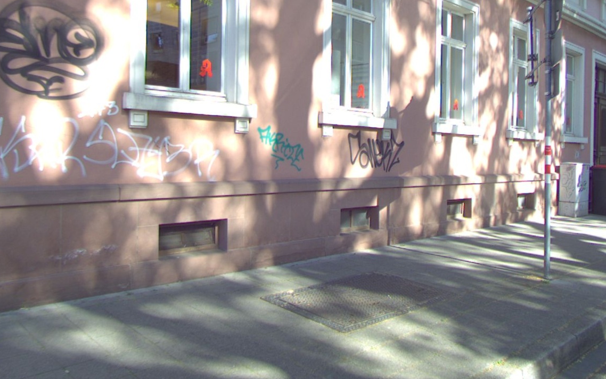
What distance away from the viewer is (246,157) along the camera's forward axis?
18.0ft

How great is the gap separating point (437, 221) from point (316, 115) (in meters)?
2.84

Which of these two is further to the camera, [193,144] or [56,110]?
[193,144]

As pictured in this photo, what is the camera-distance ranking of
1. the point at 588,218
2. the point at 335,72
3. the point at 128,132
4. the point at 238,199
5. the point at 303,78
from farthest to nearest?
the point at 588,218
the point at 335,72
the point at 303,78
the point at 238,199
the point at 128,132

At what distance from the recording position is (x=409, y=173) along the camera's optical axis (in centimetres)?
751

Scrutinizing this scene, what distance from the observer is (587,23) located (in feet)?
40.3

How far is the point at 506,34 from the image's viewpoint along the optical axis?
375 inches

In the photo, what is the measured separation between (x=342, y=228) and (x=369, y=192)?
2.11ft

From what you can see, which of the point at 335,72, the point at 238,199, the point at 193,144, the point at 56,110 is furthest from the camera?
the point at 335,72

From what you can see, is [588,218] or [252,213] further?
[588,218]

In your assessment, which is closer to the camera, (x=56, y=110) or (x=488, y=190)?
(x=56, y=110)

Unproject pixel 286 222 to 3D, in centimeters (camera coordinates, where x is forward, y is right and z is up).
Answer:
(586, -19, -35)

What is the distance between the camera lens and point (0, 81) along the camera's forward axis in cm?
378

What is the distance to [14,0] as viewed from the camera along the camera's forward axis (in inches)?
149

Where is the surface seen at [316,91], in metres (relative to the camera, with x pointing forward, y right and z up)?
(6.17, 0.16, 1.11)

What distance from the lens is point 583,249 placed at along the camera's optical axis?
7539 mm

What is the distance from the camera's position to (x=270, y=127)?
5.71m

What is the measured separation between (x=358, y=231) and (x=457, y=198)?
8.69ft

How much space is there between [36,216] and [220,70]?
2.39 metres

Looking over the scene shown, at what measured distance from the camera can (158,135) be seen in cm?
475

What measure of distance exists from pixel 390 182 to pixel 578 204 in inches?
240

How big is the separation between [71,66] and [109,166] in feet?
2.80

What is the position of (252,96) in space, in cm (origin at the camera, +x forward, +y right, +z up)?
(550, -54, 94)
